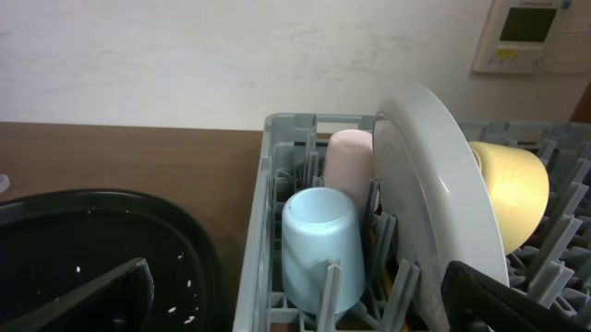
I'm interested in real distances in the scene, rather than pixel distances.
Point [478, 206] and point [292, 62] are 48.6 cm apart.
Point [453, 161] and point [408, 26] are 47.9 cm apart.
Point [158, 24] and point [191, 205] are 34.8 cm apart.
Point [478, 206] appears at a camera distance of 13.3 cm.
